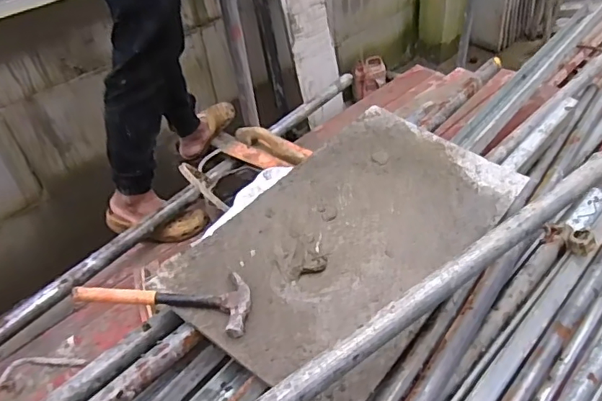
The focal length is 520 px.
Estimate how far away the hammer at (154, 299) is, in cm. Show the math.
Edge pixels: (73, 290), (244, 329)
Actual size across the view ~ 32.1 cm
Size in the image = sqrt((244 - 73)**2 + (329 - 290)**2) = 175 px
Distance = focal length * actual size / size in the image = 520 * 32.1 / 175 = 95.4 cm
